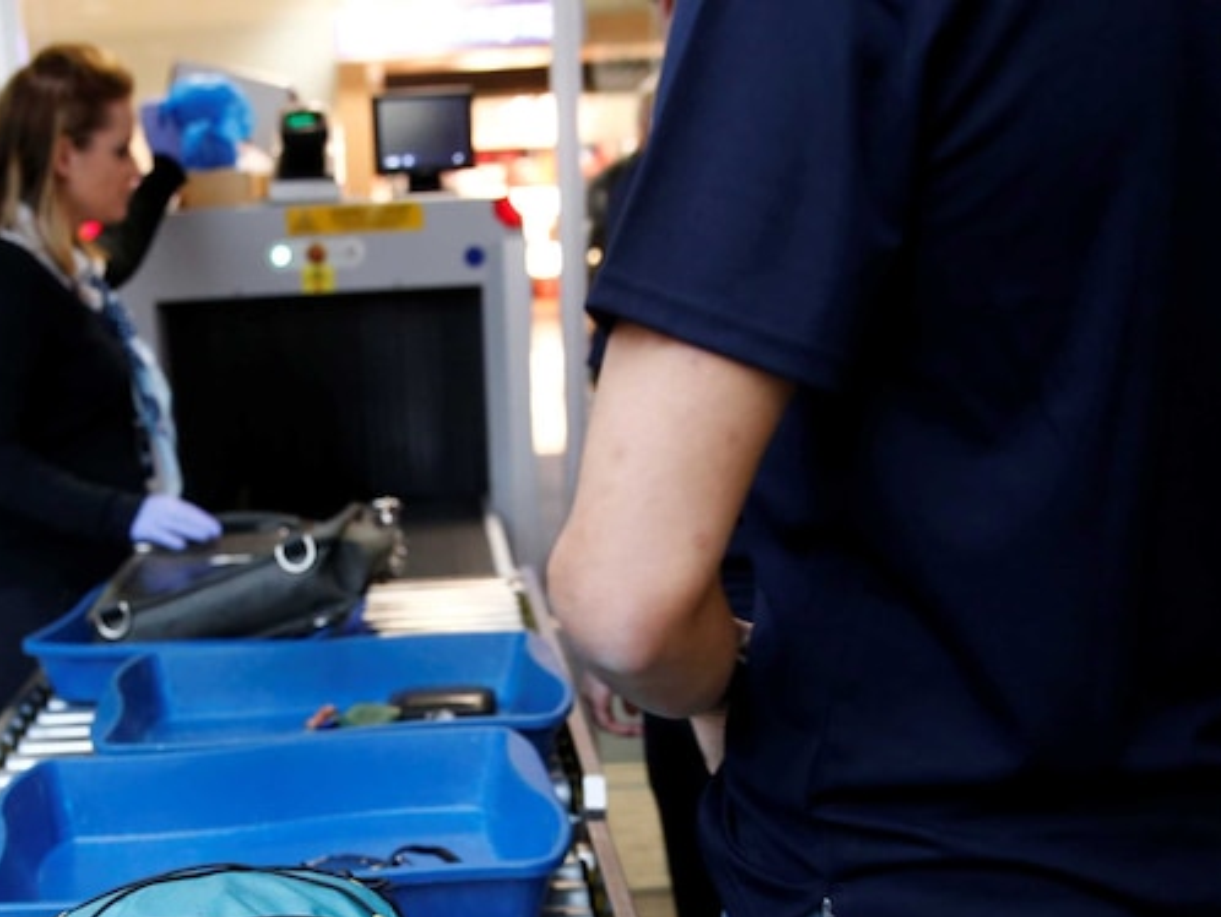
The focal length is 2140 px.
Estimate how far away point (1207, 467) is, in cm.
160.8
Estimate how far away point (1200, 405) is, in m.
1.591
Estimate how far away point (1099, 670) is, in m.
1.597
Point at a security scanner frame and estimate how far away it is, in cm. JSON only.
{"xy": [351, 356], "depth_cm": 355.4}
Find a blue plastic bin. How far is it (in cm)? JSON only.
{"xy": [288, 825], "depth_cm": 220.8}
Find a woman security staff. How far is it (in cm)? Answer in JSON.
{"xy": [52, 364], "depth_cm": 303.7}
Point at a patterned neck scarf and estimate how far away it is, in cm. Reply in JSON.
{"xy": [133, 351], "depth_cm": 317.8}
